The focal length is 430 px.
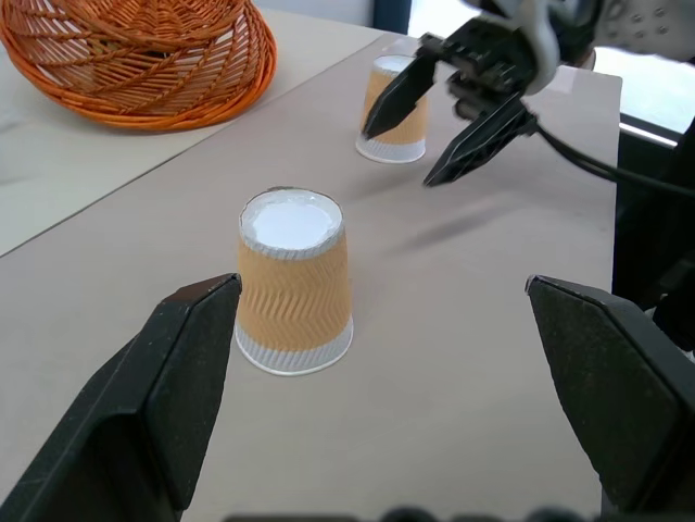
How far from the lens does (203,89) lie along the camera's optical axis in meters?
0.43

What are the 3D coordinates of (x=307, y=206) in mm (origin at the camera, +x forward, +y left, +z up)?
(213, 21, 27)

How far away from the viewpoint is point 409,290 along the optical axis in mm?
286

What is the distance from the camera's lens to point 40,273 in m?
0.28

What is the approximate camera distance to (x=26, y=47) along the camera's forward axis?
39.2cm

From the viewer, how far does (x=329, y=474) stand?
19.6 cm

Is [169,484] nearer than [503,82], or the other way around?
[169,484]

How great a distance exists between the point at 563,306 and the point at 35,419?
24.3 centimetres

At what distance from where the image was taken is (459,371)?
0.793ft

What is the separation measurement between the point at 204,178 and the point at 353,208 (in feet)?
0.44

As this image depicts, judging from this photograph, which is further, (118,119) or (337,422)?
(118,119)

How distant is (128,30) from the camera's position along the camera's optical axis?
0.39 metres

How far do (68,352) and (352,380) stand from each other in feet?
0.52

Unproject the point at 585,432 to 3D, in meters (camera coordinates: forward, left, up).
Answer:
(0.079, -0.044, -0.032)

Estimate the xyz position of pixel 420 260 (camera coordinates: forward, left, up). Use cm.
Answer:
(30.8, -5.1, 0.1)

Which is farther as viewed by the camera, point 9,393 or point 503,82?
point 503,82

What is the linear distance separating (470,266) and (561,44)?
0.16 metres

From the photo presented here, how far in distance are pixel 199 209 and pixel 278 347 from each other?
16.9cm

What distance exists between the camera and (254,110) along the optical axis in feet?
1.55

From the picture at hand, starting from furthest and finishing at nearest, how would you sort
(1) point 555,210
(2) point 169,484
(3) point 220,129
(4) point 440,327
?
1. (3) point 220,129
2. (1) point 555,210
3. (4) point 440,327
4. (2) point 169,484

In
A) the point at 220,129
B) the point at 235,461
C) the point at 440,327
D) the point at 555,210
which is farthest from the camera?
the point at 220,129

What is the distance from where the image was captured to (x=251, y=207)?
8.46 inches

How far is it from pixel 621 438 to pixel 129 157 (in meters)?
0.42
